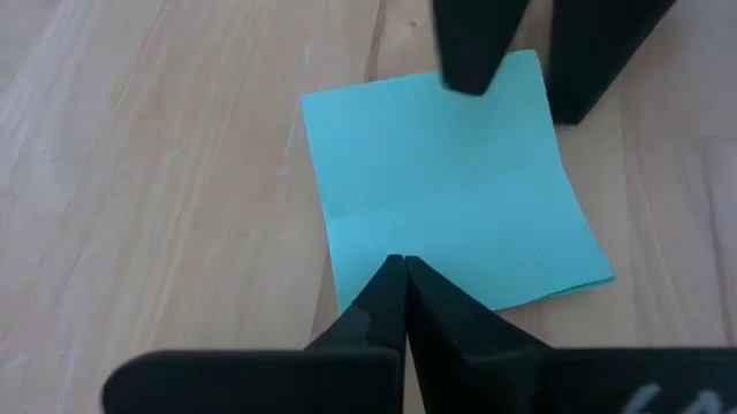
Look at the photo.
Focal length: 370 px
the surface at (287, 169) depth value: 11 centimetres
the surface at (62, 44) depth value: 13 centimetres
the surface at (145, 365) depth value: 4 centimetres
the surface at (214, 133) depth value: 11 centimetres
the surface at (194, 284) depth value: 10 centimetres
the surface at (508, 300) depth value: 9 centimetres
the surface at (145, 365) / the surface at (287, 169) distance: 8 centimetres
